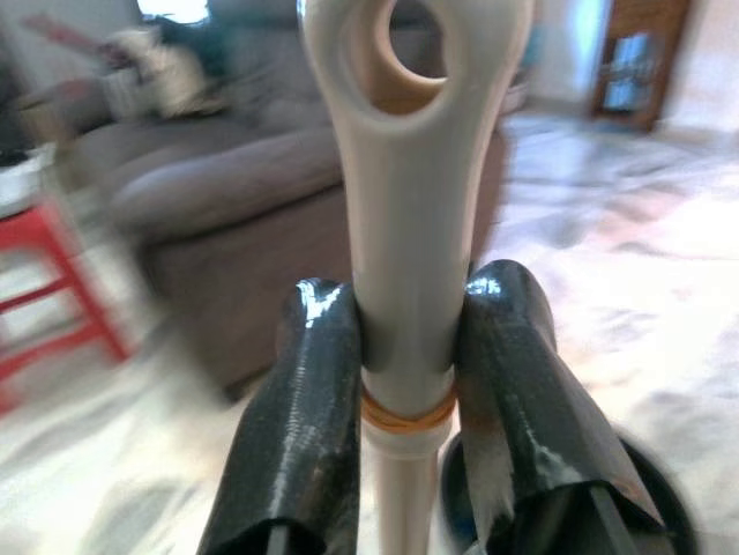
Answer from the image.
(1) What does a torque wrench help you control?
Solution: How tightly a bolt is turned
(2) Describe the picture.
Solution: A gripper with two shiny black fingers holds a pale handle with a hole in its end, in front of a blurry room with a dark sofa, a red stool-like item and a light marbled floor.
(3) What's the range from the camera to the spot at (407, 231)?
Solution: 7.3 cm
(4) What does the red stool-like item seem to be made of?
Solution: It seems to be made of plastic.
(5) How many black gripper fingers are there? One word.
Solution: Two
(6) Estimate the true distance between the spot at (407, 231) and point (412, 272).
Solution: 0.8 cm
